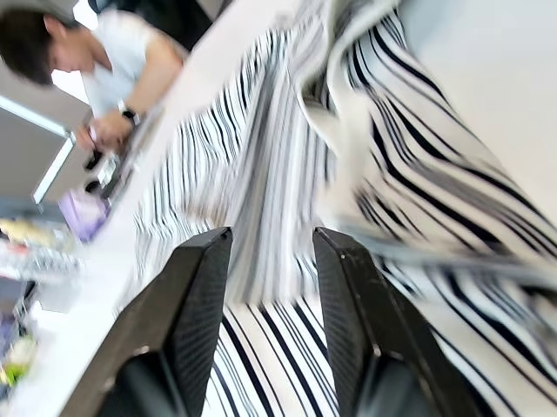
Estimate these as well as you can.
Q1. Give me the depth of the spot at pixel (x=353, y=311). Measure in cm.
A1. 6.1cm, roughly.

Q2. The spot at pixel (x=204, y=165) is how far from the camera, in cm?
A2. Roughly 32.9cm.

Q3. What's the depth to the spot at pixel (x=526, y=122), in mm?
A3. 115mm from the camera.

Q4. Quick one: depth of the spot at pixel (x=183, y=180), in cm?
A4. Approximately 35.1cm.

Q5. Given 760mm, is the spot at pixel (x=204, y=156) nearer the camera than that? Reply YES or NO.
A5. YES

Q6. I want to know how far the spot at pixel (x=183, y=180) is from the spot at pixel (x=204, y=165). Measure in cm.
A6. approx 4.4cm

